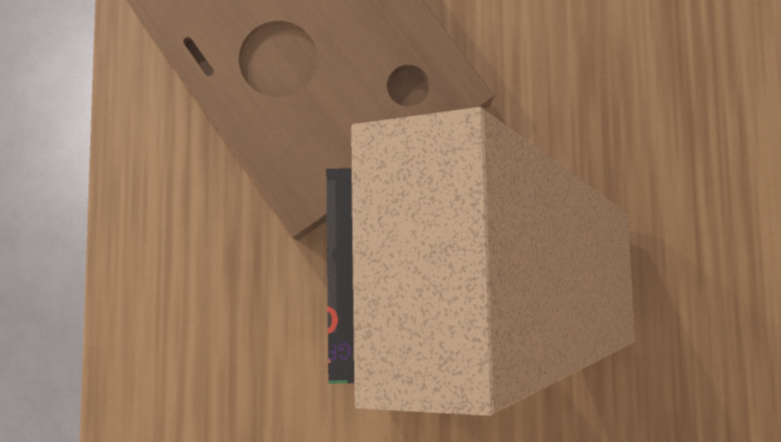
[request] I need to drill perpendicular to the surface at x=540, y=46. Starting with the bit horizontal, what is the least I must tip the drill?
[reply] approximately 90 deg
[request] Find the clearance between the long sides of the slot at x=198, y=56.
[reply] approximately 4 mm
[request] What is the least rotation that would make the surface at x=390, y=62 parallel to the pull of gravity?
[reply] approximately 90 deg
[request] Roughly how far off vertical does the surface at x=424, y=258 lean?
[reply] approximately 65 deg
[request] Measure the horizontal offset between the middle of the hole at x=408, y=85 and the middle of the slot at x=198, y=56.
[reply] approximately 98 mm
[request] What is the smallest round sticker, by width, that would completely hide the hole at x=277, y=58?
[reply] approximately 36 mm
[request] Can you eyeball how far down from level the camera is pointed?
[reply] approximately 84 deg
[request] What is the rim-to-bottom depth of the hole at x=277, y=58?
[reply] approximately 4 mm
